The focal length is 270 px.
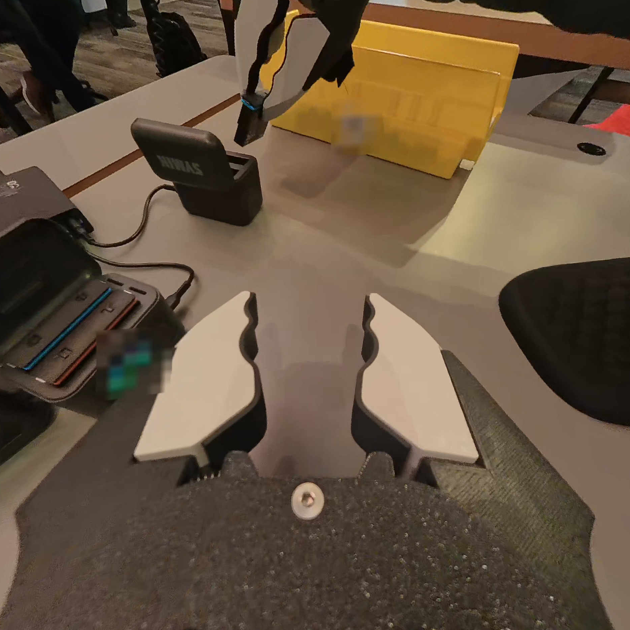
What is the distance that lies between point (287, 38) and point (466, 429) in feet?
0.917

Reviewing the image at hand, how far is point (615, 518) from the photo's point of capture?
0.151m

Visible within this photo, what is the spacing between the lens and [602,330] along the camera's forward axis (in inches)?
7.66

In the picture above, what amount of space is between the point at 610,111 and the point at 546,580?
11.183 ft

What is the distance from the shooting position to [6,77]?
2241mm

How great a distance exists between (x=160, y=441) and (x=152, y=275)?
0.698 ft

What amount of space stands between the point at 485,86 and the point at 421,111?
0.059 m

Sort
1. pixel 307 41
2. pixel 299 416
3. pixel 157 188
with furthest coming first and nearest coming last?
pixel 157 188 > pixel 307 41 > pixel 299 416

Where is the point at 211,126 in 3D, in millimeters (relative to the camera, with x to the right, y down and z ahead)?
(-152, -274, 390)

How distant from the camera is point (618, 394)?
0.173 meters

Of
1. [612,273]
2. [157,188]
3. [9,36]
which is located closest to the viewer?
[612,273]

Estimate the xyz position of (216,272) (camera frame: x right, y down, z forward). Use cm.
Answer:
(-8.8, -3.9, 23.9)

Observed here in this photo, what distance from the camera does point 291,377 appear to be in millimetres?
189

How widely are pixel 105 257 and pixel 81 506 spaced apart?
0.259m

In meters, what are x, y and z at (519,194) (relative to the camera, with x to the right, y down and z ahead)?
(0.237, -0.141, 0.317)

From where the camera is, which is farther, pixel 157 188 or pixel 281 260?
pixel 157 188

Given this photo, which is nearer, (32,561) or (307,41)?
(32,561)

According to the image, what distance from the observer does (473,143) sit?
0.285m

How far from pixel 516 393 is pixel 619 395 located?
5.5 centimetres

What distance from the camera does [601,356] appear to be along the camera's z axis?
0.603 ft

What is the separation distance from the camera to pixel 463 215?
0.292m

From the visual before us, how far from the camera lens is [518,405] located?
18.4 centimetres

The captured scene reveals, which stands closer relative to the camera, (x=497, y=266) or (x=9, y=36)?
(x=497, y=266)
